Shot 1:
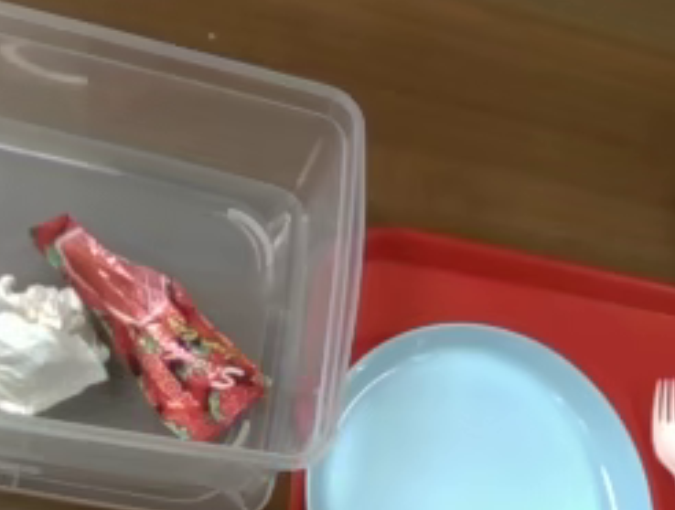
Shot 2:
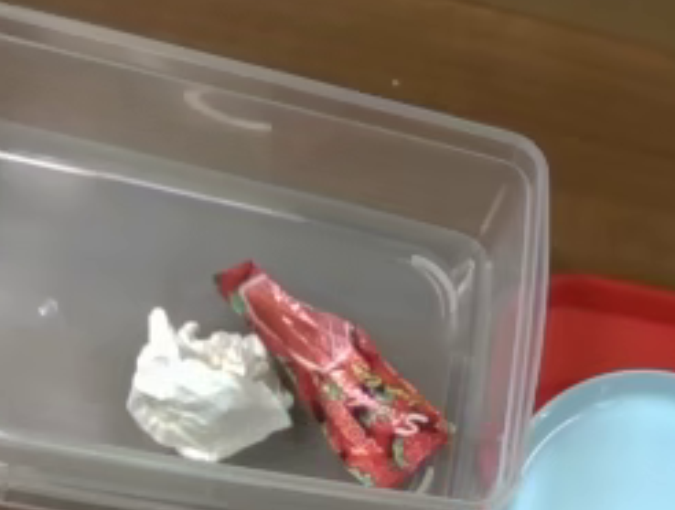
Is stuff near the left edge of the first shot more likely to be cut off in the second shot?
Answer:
No
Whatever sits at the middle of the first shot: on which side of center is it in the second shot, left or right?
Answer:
Right
